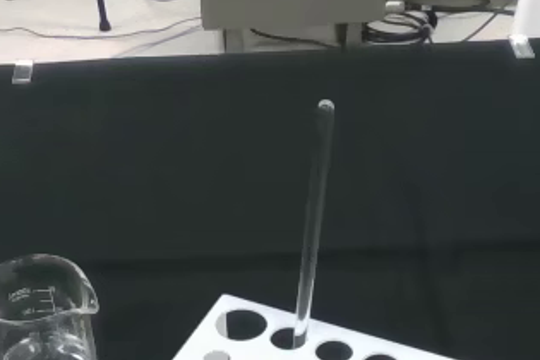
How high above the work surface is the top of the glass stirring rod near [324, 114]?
24.4 cm.
